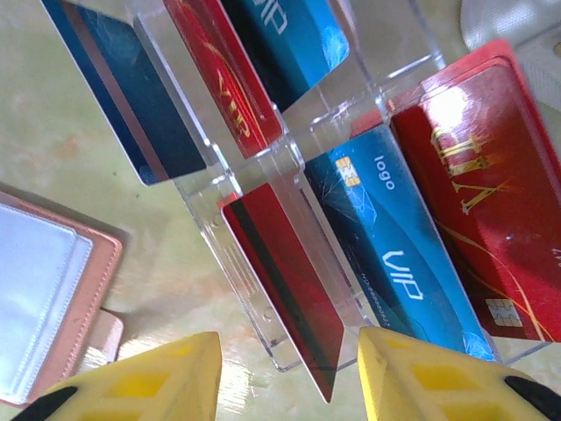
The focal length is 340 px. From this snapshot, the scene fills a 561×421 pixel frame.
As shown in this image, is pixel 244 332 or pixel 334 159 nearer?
pixel 334 159

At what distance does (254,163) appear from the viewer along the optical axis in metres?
0.19

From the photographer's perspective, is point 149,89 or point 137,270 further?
point 137,270

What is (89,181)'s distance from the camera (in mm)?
184

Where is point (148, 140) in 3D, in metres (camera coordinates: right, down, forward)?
(-0.058, -0.031, 0.148)

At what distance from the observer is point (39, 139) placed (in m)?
0.18

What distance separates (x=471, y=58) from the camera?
0.09m

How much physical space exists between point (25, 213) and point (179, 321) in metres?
0.10

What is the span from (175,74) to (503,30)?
170mm

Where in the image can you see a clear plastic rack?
[248, 285]

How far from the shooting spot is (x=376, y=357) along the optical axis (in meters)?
0.08

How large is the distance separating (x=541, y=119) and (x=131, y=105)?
145 millimetres

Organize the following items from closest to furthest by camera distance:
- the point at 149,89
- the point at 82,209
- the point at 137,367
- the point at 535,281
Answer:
1. the point at 137,367
2. the point at 535,281
3. the point at 149,89
4. the point at 82,209

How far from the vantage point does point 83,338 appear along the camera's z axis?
0.610 feet

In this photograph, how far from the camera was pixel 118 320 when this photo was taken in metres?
0.19

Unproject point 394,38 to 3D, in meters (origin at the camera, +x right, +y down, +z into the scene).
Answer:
(0.064, -0.099, 0.194)

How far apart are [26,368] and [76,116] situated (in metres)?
0.14

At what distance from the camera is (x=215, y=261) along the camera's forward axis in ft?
0.64
